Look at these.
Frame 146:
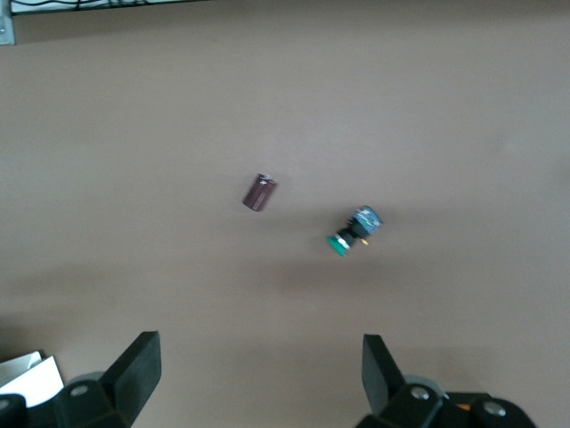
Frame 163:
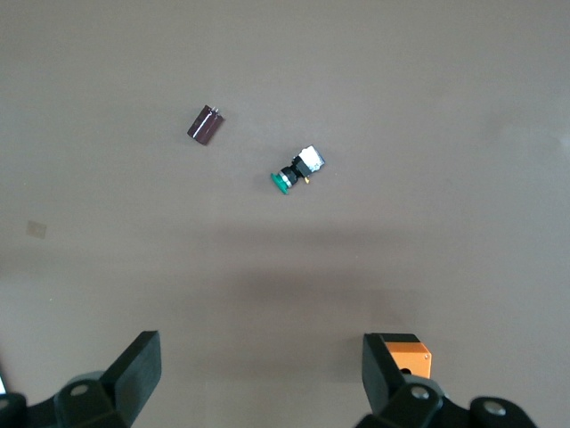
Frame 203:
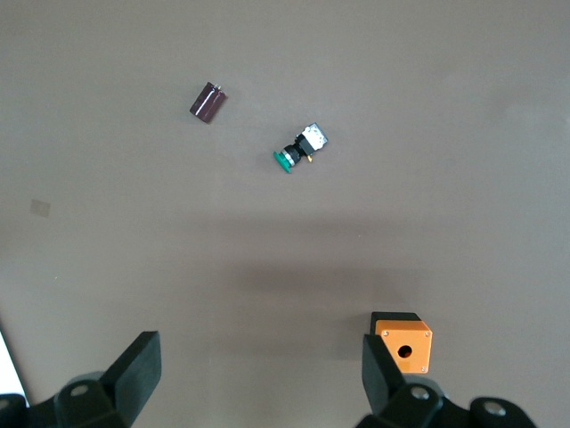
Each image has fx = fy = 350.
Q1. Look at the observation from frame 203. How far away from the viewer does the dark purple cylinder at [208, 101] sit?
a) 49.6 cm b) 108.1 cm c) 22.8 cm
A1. a

